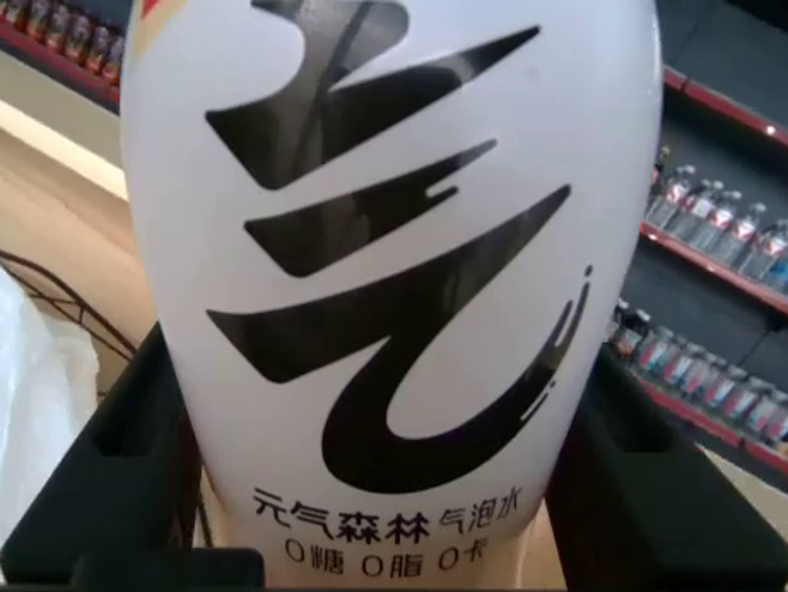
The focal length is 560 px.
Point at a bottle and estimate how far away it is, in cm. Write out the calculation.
Position in the image: (732, 242)
Opposite edges: (717, 262), (762, 204)
Size in pixels = sqrt((762 - 717)**2 + (262 - 204)**2) = 73 px
True size ~ 20.0 cm
Distance = focal length * true size / size in pixels = 560 * 20.0 / 73 = 153.4 cm
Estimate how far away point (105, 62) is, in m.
1.64
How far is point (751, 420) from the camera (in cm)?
153.9
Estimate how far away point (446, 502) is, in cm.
7.8
